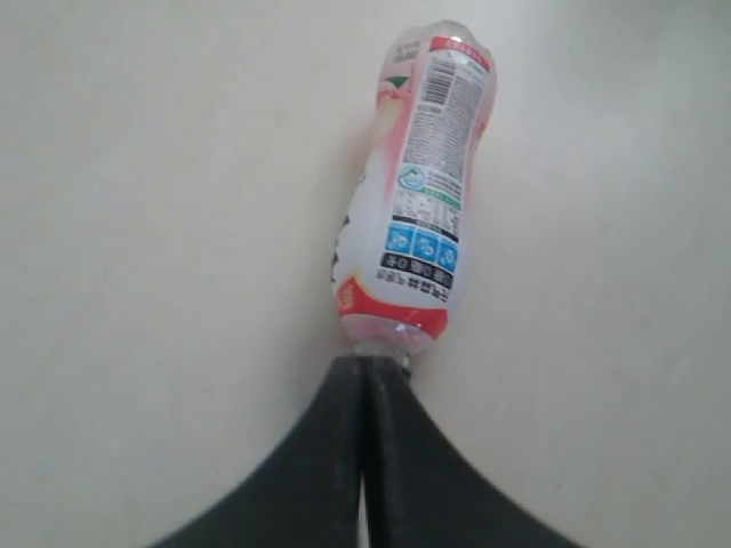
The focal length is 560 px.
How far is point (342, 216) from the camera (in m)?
0.32
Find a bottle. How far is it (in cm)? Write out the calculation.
Location: (417, 200)
Edges: (359, 183), (464, 203)
Span in pixels = √((464 − 359)² + (203 − 183)²) = 107 px
Physical span ≈ 5.3 cm
Depth = focal length × physical span / span in pixels = 560 × 5.3 / 107 = 27.7 cm
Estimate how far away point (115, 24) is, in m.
0.35
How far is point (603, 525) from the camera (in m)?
0.28
